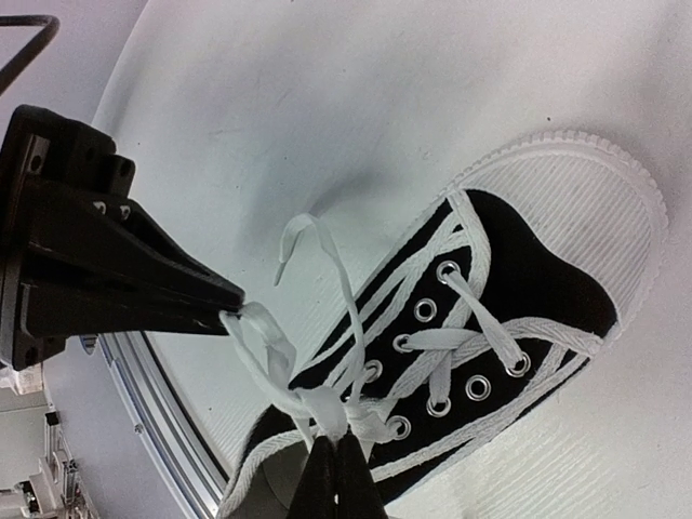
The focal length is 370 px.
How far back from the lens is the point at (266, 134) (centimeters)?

24

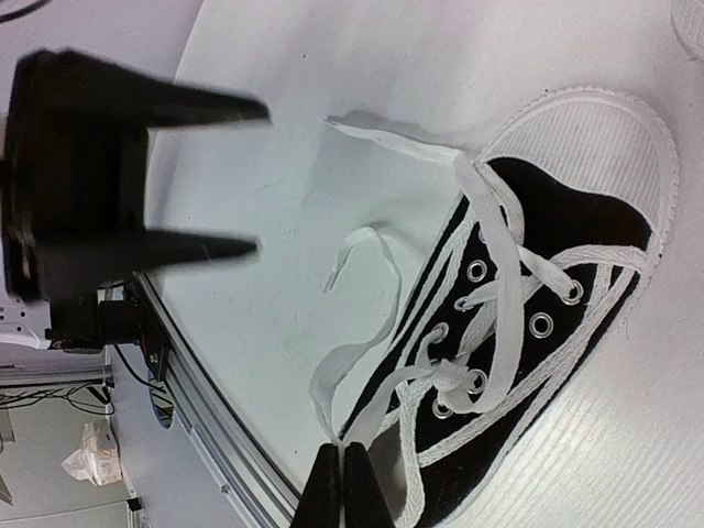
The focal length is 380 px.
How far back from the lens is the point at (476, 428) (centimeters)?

12

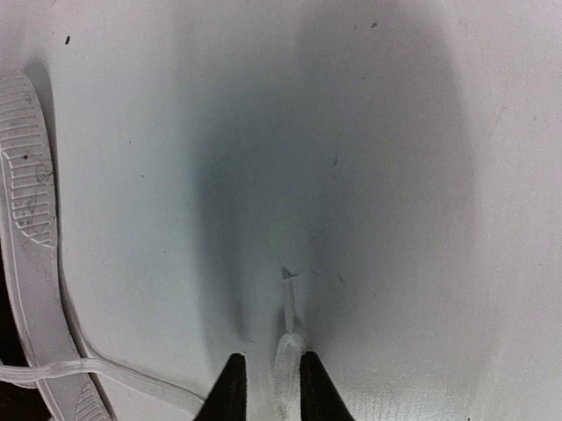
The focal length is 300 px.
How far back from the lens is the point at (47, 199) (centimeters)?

12

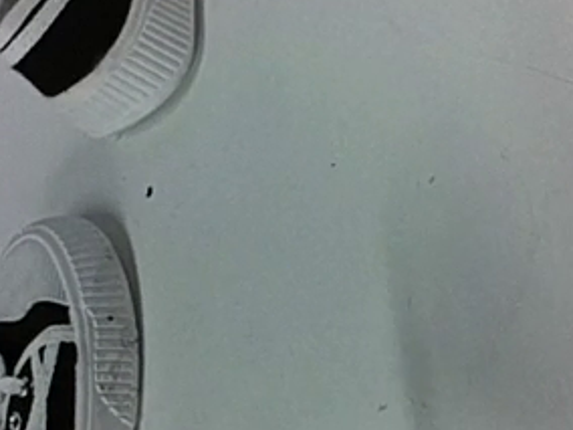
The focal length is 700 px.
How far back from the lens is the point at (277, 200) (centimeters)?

27

